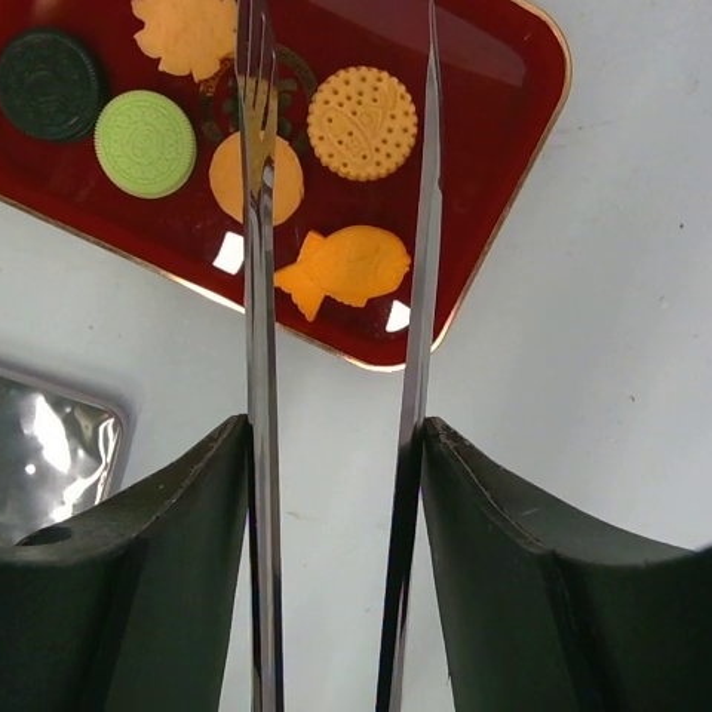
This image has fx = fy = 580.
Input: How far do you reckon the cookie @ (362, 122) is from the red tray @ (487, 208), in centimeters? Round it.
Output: Somewhere around 7 centimeters.
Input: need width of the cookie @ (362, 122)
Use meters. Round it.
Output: 0.05 meters or so.
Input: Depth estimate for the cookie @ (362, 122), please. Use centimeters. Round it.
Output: Roughly 25 centimeters from the viewpoint.
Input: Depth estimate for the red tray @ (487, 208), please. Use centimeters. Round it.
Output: I'd say 27 centimeters.
